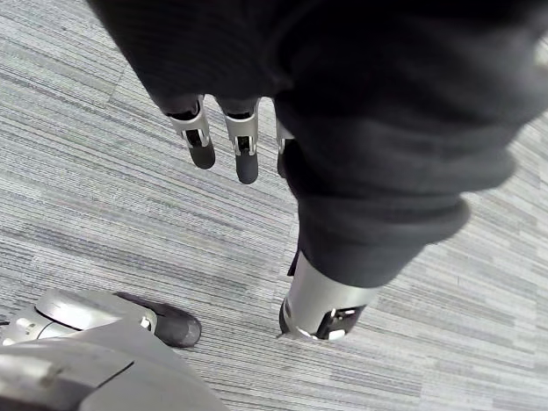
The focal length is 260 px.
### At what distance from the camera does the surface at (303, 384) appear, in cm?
59 cm

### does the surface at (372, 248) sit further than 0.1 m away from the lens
No

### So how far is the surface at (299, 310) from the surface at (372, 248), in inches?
2 in

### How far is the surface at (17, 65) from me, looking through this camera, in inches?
19 in

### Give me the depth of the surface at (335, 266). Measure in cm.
9 cm

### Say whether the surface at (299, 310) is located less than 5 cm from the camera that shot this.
No

